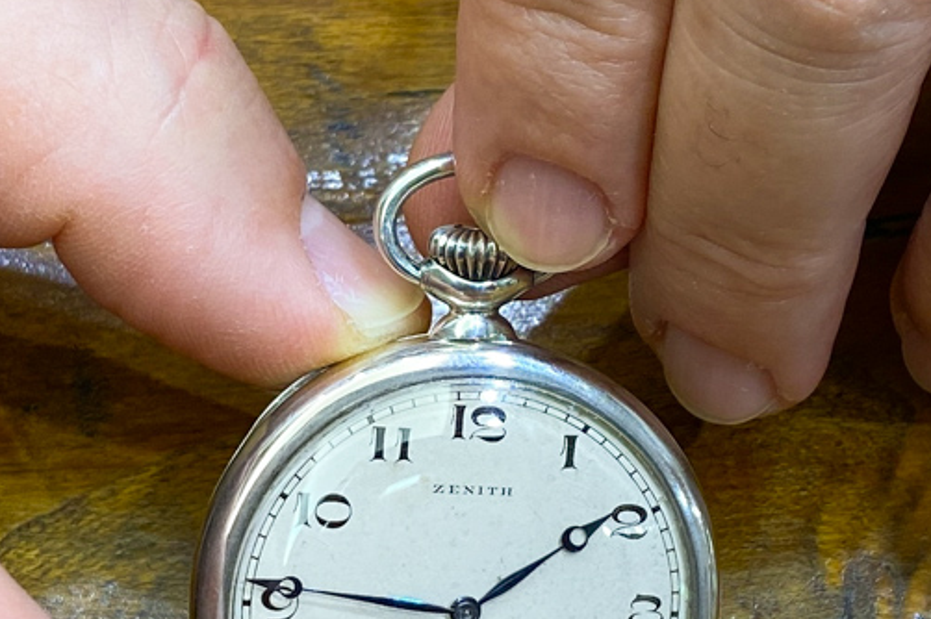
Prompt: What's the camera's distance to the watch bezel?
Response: 0.258 m

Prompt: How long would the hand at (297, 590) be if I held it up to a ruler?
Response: 0.020 m

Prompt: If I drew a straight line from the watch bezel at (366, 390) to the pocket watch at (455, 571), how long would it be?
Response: 0.019 m

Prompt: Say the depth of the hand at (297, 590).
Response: 0.257 m

